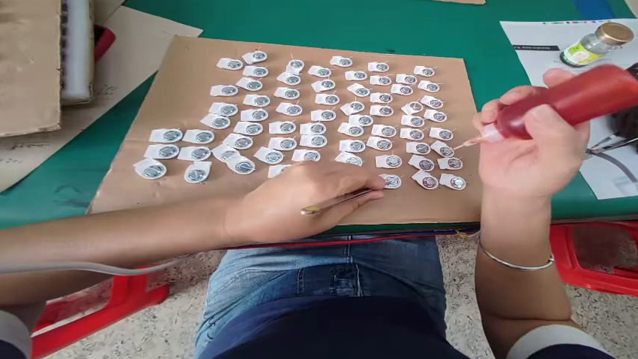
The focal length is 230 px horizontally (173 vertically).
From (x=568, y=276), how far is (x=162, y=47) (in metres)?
1.44

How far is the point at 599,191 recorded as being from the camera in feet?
0.82

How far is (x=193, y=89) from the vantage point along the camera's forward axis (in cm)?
29.5

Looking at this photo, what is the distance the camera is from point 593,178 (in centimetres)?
25.7

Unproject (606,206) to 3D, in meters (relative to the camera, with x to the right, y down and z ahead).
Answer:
(0.384, 0.052, 0.261)

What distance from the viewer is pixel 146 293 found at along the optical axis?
95.2 centimetres

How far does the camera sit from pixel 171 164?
0.906ft

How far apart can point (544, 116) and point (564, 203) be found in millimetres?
261

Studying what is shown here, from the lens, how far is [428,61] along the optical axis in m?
0.29

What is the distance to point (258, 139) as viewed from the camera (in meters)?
0.28

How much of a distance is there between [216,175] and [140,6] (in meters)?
0.35

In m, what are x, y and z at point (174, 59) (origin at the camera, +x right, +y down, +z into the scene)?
(-0.182, -0.204, 0.303)

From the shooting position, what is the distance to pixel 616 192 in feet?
0.81

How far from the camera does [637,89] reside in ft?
0.29

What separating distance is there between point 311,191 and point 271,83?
0.741 feet

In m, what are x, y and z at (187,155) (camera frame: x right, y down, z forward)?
(-0.135, -0.038, 0.275)
